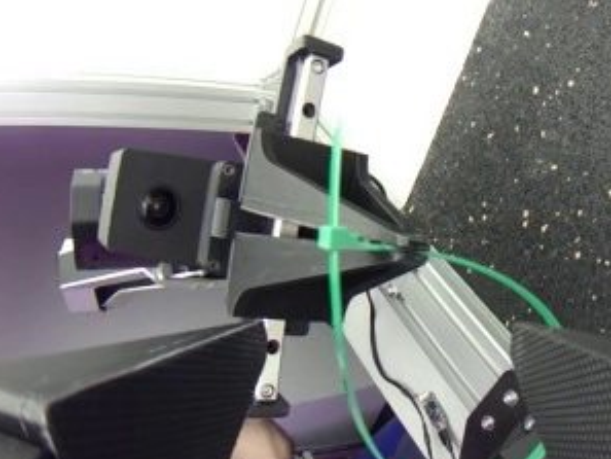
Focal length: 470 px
Can you estimate how far point (188, 445) is from point (445, 291)?
[A] 15.2 inches
[B] 8.8 inches
Answer: A
distance camera point (562, 381)
[A] 2.9 inches
[B] 5.0 inches
Answer: A
Depth comparison between point (155, 161) and point (85, 210): which is farther?
[A] point (155, 161)
[B] point (85, 210)
Answer: B
What is the depth value of point (188, 445)?
[A] 3.0 inches
[B] 2.1 inches
[C] 4.4 inches
Answer: A
How much is the distance from point (562, 381) to point (128, 40)?
[A] 15.0 inches
[B] 29.1 inches
Answer: B
